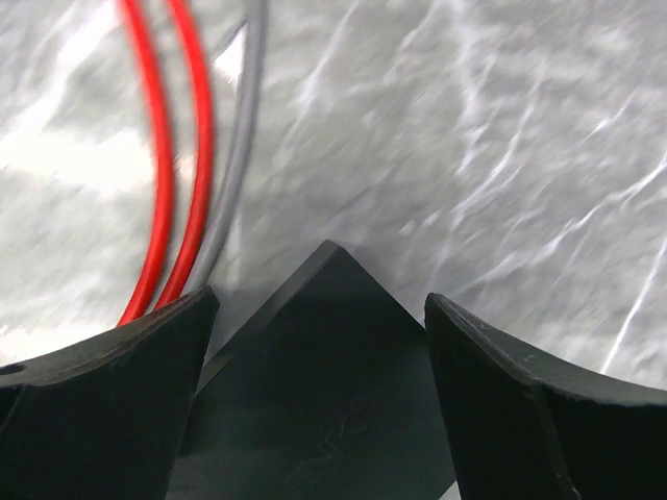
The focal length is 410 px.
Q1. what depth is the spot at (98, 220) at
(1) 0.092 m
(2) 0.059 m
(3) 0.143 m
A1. 3

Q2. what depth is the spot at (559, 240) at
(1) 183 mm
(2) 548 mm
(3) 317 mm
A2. 1

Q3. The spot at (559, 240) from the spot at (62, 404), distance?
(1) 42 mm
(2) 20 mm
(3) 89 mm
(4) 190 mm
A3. 4

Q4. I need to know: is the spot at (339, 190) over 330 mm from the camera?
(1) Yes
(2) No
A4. 2

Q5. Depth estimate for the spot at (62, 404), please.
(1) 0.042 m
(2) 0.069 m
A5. 2

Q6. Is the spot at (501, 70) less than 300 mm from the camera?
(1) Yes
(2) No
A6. 1

